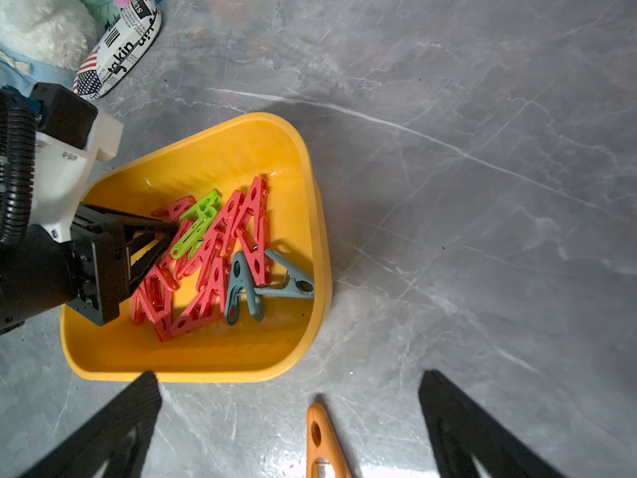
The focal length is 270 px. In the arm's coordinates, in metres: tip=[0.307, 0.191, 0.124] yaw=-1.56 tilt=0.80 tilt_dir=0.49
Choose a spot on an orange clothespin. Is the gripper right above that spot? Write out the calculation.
Orange clothespin: at (323, 447)
Going straight down, the gripper lands at: (351, 342)
Error right in the picture: about -0.019 m
Error up in the picture: about -0.062 m
Picture right, in the arm's axes = (cos(yaw), sin(yaw)) = (cos(-1.56), sin(-1.56)) = (0.011, -1.000)
Picture up, in the arm's axes = (-sin(yaw), cos(yaw)) = (1.000, 0.011)
Move = error right * picture right + error up * picture up = -0.019 * (0.011, -1.000) + (-0.062) * (1.000, 0.011) = (-0.062, 0.018) m
Target = tip + move = (0.307, 0.191) + (-0.062, 0.018) = (0.245, 0.209) m
Distance to move = sqrt((-0.062)^2 + 0.018^2) = 0.065 m
Lined up (within 0.02 m)? 0.065 >= 0.02, so no
